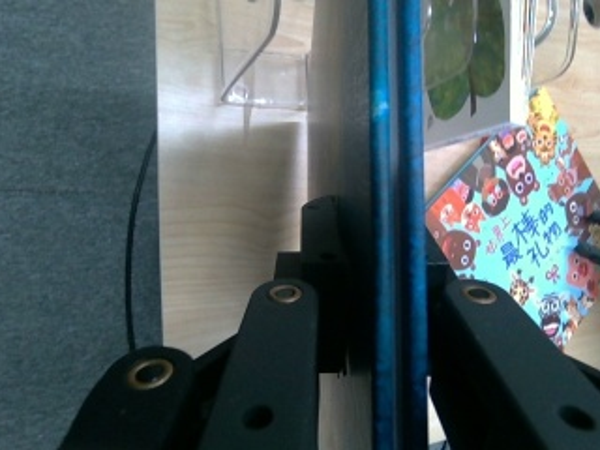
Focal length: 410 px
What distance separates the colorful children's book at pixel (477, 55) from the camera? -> ~314 millimeters
